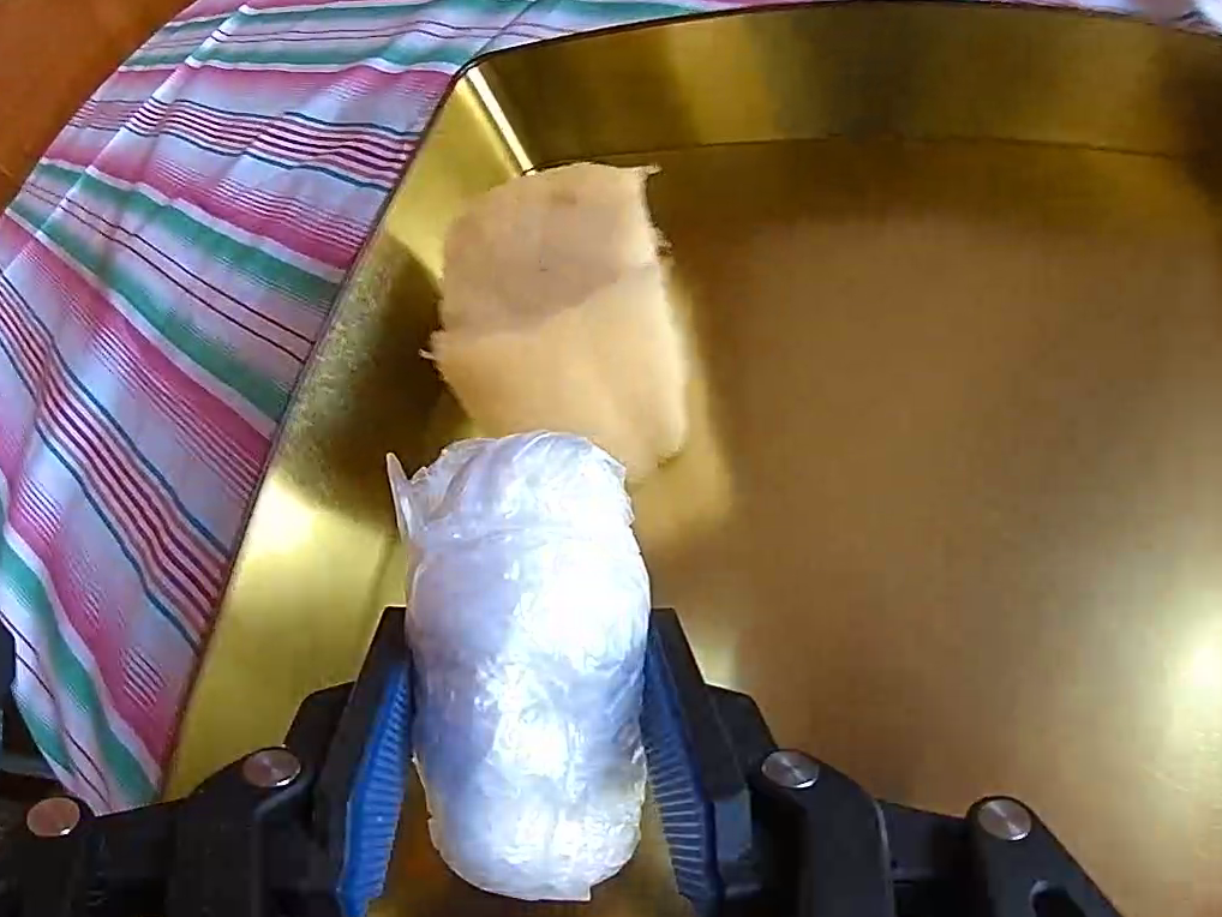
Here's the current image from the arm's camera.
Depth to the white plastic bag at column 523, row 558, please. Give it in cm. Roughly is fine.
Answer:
10 cm
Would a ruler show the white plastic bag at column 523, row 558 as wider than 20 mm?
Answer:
Yes
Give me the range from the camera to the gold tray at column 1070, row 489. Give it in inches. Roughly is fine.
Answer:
5 in
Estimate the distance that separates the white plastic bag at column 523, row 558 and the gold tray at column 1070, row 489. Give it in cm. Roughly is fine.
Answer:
13 cm
